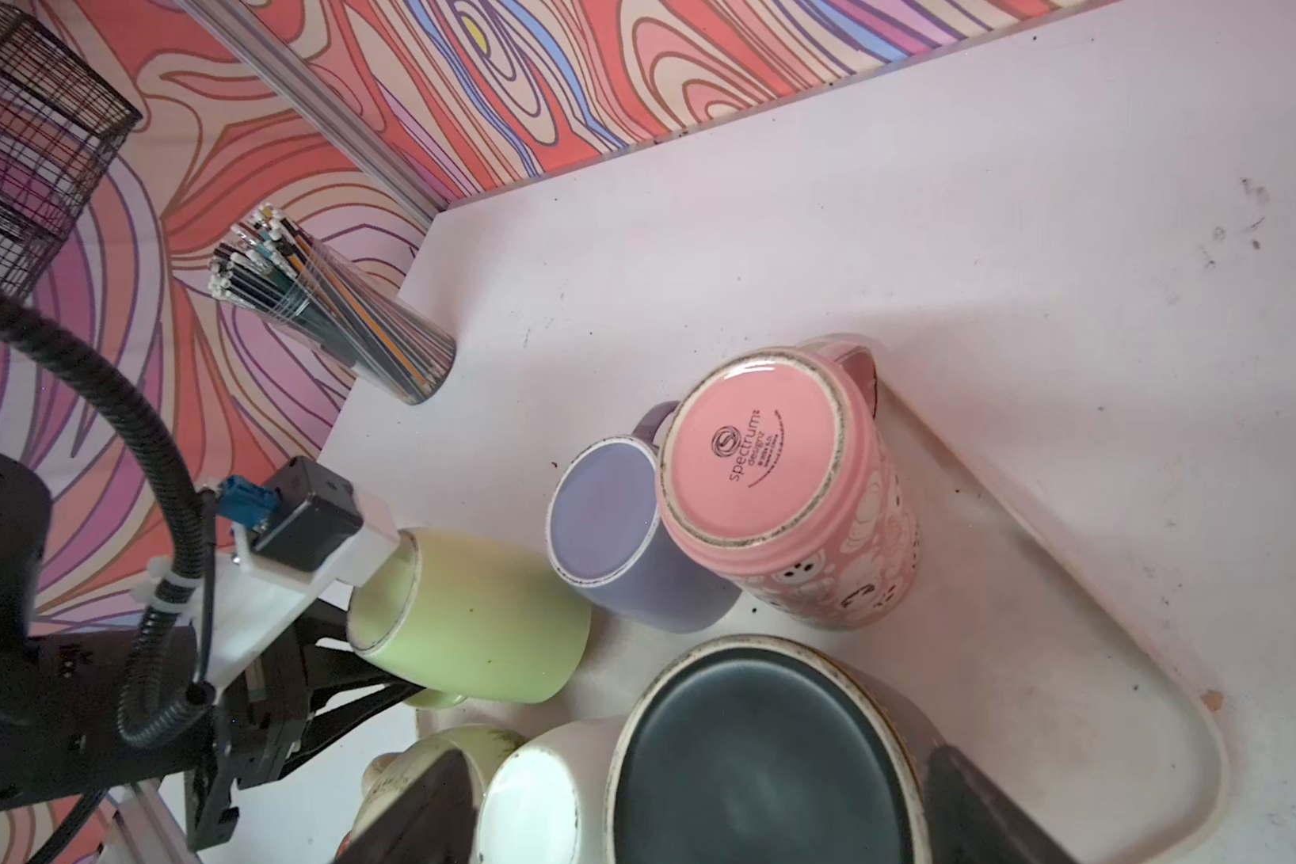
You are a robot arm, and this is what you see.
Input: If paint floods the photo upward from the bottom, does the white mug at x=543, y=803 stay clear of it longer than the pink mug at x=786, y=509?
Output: no
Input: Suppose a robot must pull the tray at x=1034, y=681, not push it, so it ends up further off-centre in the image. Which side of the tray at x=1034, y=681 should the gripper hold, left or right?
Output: right
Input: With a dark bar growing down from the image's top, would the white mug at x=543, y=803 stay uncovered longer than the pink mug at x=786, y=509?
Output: yes
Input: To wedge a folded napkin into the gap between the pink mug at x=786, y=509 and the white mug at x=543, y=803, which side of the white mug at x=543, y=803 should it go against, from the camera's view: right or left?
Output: right
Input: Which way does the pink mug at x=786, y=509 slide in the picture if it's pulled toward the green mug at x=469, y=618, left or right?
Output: left
